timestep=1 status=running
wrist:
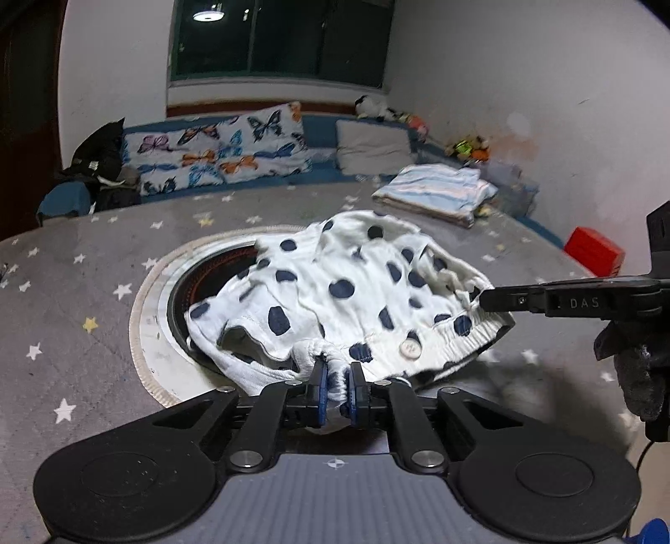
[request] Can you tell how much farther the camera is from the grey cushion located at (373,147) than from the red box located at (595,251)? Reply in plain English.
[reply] The camera's distance to the grey cushion located at (373,147) is greater than its distance to the red box located at (595,251) by 93.6 centimeters.
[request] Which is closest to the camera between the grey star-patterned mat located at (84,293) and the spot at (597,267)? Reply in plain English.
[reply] In the depth comparison of the grey star-patterned mat located at (84,293) and the spot at (597,267), the closer one is the grey star-patterned mat located at (84,293).
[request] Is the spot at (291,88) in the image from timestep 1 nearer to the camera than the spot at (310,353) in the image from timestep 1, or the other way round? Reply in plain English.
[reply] Weighing the spot at (310,353) in the image from timestep 1 against the spot at (291,88) in the image from timestep 1 for camera distance, the nearer is the spot at (310,353) in the image from timestep 1.
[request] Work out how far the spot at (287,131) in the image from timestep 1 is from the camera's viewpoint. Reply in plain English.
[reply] The z-distance from the camera to the spot at (287,131) in the image from timestep 1 is 174.0 centimeters.
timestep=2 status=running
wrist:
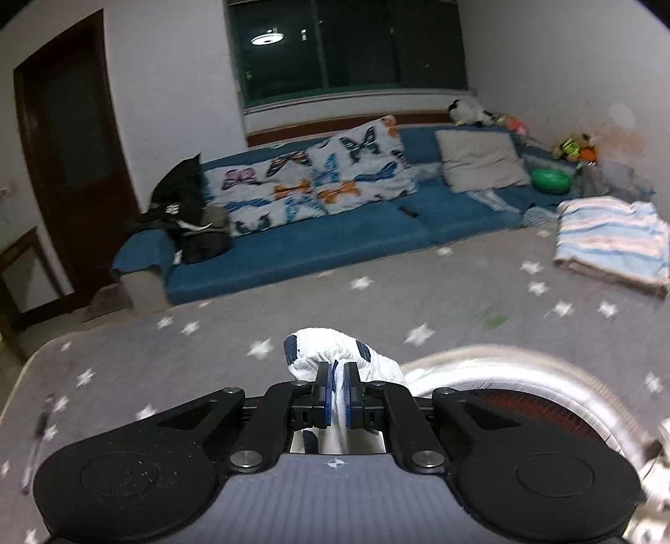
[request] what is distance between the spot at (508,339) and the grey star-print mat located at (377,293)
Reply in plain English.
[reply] The spot at (508,339) and the grey star-print mat located at (377,293) are 15.2 centimeters apart.
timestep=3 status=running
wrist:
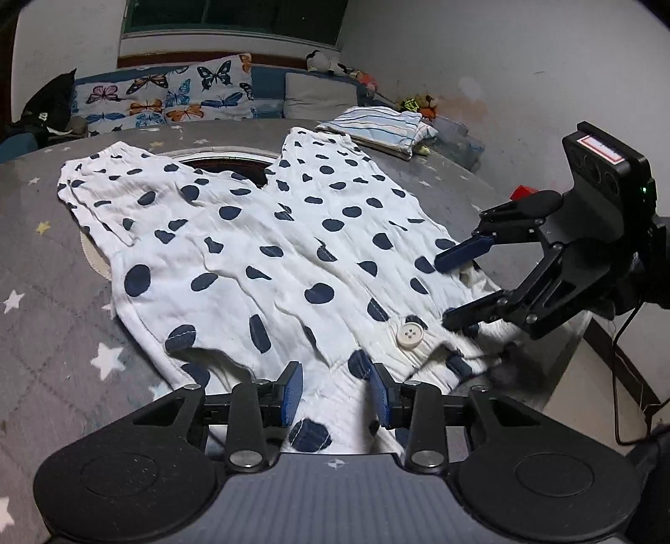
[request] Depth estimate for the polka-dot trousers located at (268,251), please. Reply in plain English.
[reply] From where the picture was taken, the polka-dot trousers located at (268,251) is about 22.5 centimeters away.
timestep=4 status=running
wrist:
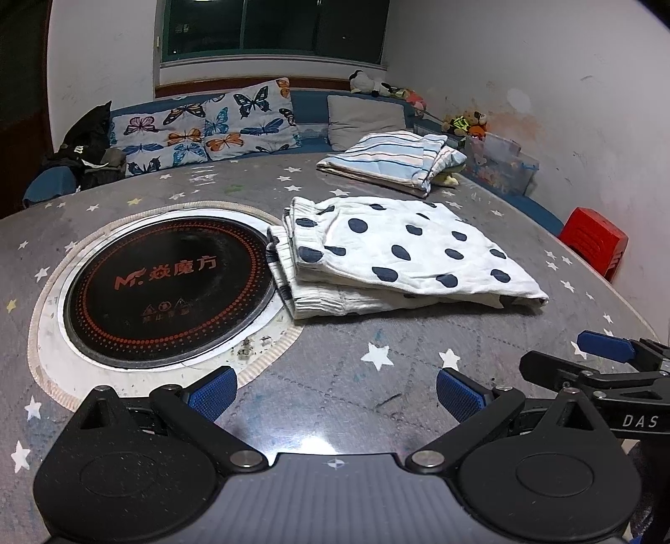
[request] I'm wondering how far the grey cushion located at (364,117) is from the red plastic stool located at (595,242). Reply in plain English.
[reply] The vector from the red plastic stool located at (595,242) to the grey cushion located at (364,117) has a length of 162.2 centimeters.
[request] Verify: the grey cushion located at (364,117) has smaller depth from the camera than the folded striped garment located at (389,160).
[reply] nope
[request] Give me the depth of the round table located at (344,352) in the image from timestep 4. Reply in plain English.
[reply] The camera is separated from the round table located at (344,352) in the image from timestep 4 by 22.7 centimeters.
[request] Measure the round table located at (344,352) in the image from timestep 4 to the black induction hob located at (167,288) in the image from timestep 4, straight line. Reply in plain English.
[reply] The segment joining the round table located at (344,352) in the image from timestep 4 and the black induction hob located at (167,288) in the image from timestep 4 has a length of 17.5 centimeters.
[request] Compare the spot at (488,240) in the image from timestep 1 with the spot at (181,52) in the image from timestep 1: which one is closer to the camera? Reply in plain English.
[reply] Of the spot at (488,240) in the image from timestep 1 and the spot at (181,52) in the image from timestep 1, nearest the camera position is the spot at (488,240) in the image from timestep 1.
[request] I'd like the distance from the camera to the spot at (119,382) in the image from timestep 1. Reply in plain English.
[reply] The distance from the camera to the spot at (119,382) in the image from timestep 1 is 19.9 centimeters.
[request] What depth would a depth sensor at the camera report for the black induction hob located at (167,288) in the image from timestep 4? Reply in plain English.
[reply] The range from the camera to the black induction hob located at (167,288) in the image from timestep 4 is 26.3 centimeters.
